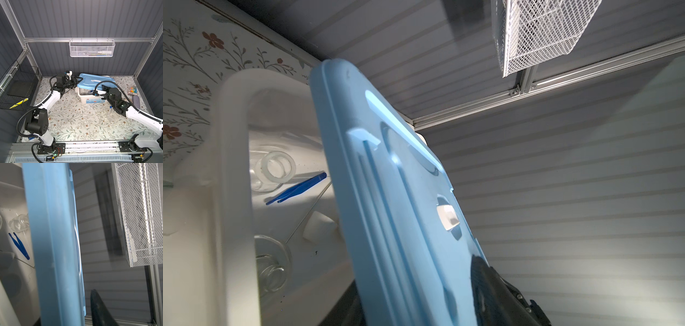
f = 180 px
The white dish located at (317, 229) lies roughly twenty-seven centimetres from the fingertips.
